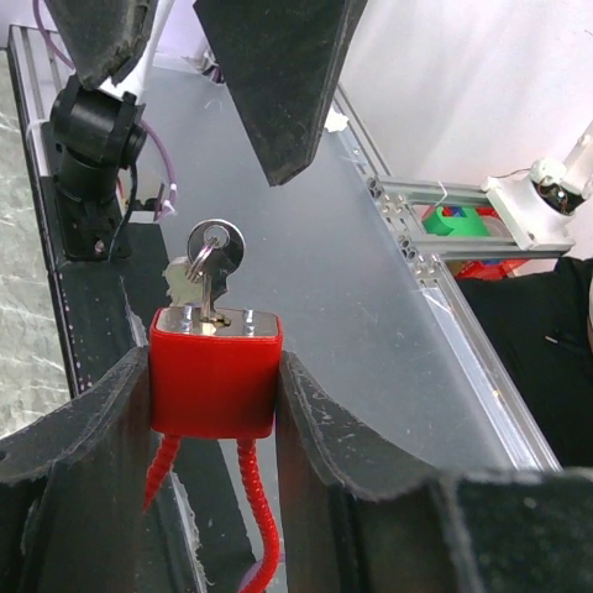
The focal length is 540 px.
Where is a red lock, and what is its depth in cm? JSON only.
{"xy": [214, 358], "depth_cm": 13.0}
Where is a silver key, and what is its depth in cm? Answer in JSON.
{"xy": [214, 240], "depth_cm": 13.8}
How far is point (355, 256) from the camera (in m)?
0.750
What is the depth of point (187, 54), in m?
0.834
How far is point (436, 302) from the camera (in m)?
0.771
